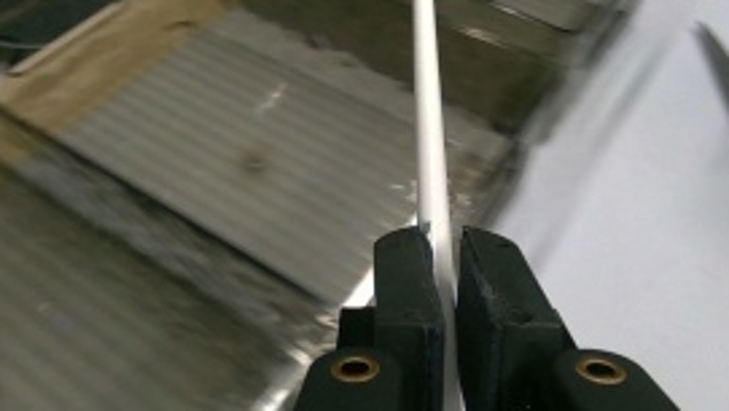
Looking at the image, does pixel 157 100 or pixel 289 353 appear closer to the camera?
pixel 289 353

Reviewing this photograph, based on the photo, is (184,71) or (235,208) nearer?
(235,208)

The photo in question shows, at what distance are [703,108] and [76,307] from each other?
0.361m

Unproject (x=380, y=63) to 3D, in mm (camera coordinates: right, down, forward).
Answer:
(10, -86, 360)

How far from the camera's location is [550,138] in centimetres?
33.3

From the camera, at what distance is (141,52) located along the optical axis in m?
0.378

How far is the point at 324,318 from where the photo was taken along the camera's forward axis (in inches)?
7.59

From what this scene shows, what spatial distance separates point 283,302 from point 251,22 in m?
0.240

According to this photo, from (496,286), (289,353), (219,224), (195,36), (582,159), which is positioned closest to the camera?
(496,286)

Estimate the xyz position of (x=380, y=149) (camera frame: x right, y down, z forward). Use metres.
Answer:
(0.009, -0.031, 0.330)

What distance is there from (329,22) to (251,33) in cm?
5.9

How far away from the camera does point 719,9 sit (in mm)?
401

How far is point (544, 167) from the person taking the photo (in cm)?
32.0

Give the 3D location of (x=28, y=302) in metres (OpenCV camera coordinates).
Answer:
(-0.157, 0.046, 0.275)

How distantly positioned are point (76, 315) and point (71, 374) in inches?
1.14

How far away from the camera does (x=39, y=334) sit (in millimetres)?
265

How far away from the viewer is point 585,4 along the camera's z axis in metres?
0.409

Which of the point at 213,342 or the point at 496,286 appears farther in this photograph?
the point at 213,342

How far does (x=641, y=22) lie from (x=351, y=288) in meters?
0.281

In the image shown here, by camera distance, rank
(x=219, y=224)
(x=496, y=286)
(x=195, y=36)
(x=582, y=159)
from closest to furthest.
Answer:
(x=496, y=286) → (x=219, y=224) → (x=582, y=159) → (x=195, y=36)

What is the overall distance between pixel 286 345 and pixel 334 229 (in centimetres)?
6.7

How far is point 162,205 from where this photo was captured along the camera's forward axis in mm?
213

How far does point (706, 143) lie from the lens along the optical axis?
0.328 m
